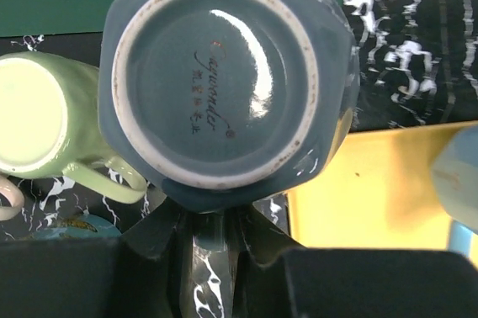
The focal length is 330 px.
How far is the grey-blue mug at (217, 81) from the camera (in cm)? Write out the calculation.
Real size ~ 6.3 cm
Edges: (102, 131), (348, 26)
Size in pixels = sqrt((348 - 102)**2 + (131 - 26)**2) = 267 px
Distance from the camera = focal length * real size / size in pixels = 330 * 6.3 / 267 = 7.8 cm
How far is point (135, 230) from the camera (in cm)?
8.7
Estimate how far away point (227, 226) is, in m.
0.116
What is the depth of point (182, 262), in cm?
8.6
